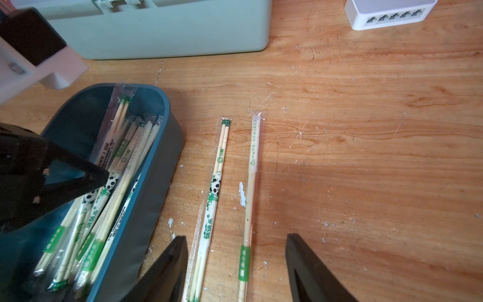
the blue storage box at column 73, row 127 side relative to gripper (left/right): left
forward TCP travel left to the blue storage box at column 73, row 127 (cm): 15.7
